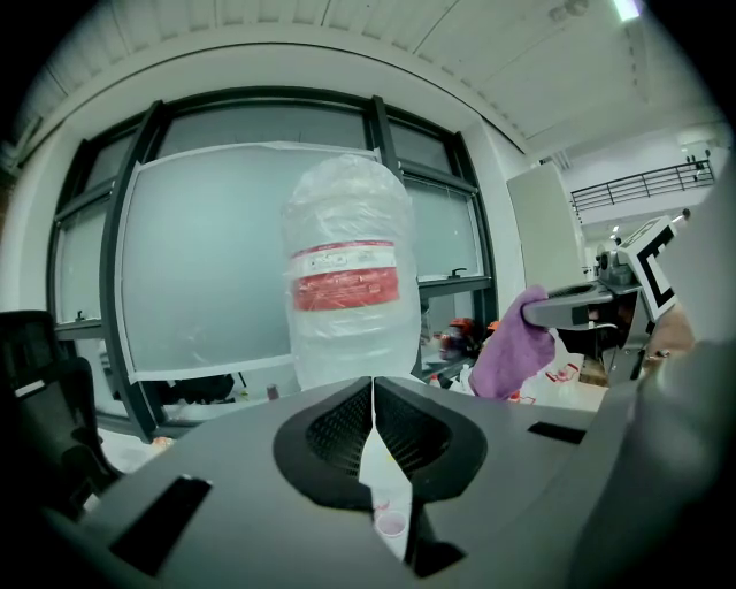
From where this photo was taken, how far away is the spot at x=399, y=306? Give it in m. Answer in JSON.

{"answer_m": 0.278}

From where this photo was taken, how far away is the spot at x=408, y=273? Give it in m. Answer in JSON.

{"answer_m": 0.300}

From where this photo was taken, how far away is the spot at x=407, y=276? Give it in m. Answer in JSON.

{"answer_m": 0.298}

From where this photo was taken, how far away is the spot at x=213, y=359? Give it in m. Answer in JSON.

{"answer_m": 0.643}

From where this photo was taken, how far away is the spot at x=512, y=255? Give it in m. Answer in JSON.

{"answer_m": 1.106}

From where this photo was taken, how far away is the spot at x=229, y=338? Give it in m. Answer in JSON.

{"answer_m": 0.683}

